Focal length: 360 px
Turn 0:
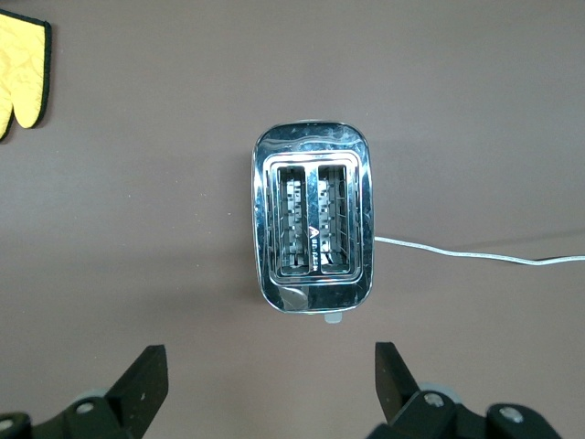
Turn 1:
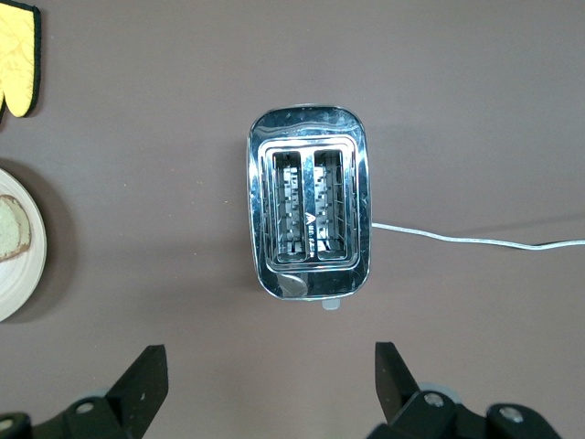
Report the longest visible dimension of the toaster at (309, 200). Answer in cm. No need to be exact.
25

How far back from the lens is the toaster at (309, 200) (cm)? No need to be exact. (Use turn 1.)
45

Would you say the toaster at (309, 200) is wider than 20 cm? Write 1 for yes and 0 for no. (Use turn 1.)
0

